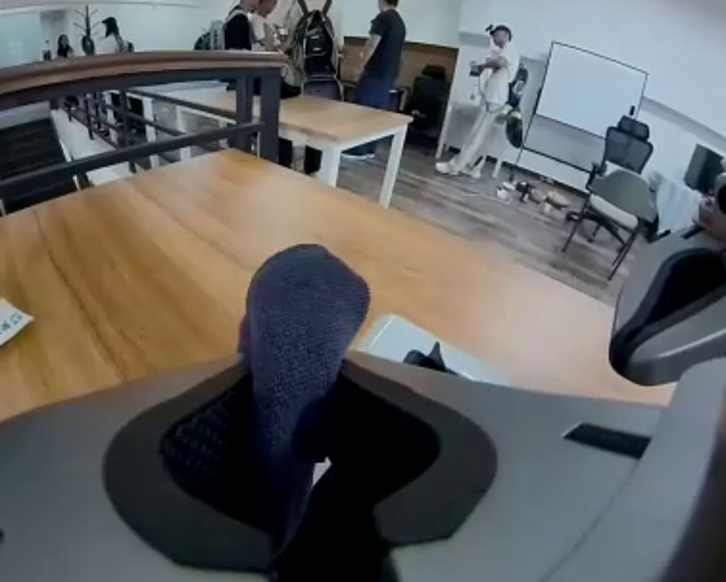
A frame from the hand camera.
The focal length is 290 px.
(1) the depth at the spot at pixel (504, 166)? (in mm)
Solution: 3541
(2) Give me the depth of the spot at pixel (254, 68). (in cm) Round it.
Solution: 61
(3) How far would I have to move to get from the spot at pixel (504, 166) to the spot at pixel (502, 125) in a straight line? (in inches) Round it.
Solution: 29
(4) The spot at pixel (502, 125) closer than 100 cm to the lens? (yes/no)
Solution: No
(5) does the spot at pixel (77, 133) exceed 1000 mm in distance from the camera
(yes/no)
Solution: Yes
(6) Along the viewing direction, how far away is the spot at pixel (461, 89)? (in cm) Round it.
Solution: 310
